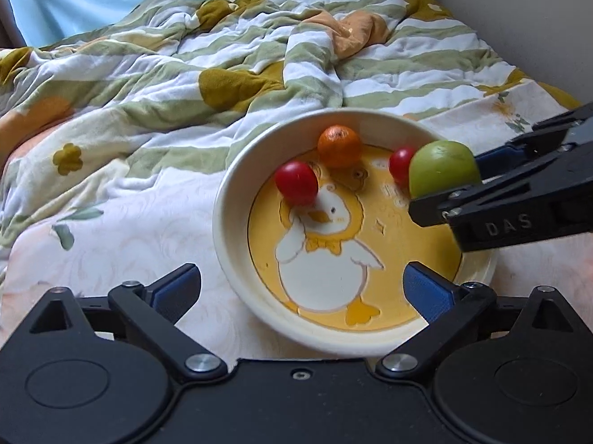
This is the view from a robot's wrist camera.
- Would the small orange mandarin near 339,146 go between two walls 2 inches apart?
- Yep.
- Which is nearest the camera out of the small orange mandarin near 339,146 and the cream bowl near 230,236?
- The cream bowl sits closer.
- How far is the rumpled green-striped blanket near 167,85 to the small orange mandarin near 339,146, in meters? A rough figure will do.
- It's about 0.49 meters.
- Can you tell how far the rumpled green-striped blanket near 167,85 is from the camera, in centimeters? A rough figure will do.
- 61 centimeters, roughly.
